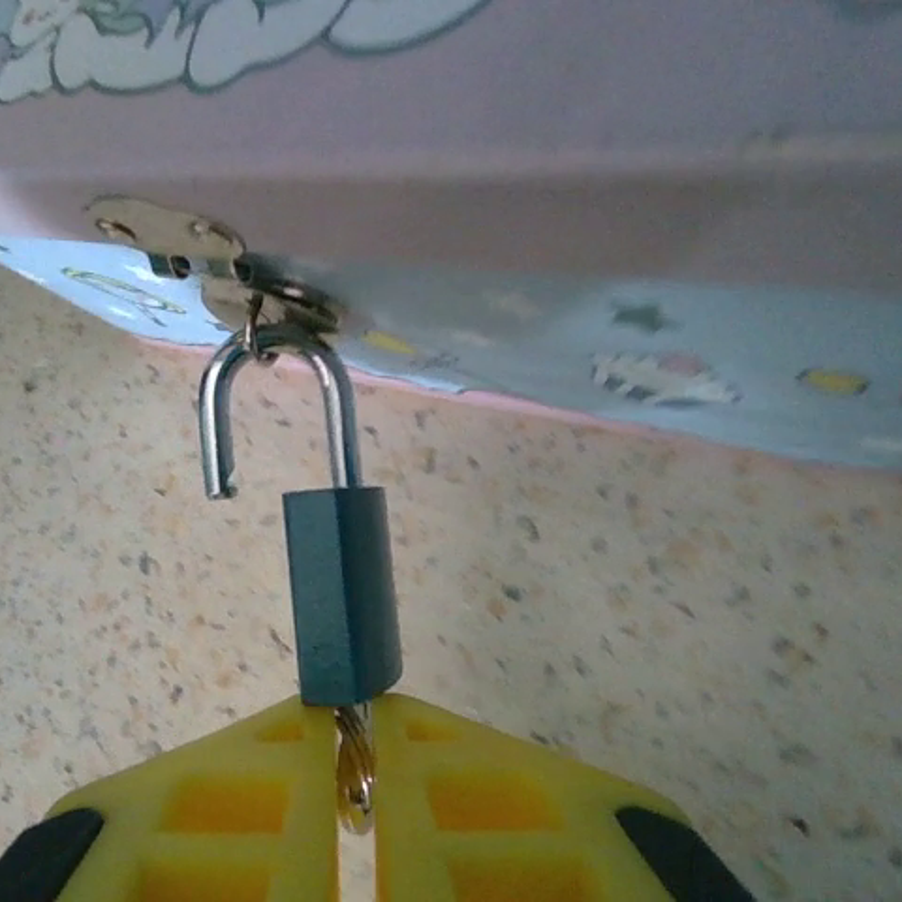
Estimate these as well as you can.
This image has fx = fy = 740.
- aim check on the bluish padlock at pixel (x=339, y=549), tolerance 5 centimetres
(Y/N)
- Y
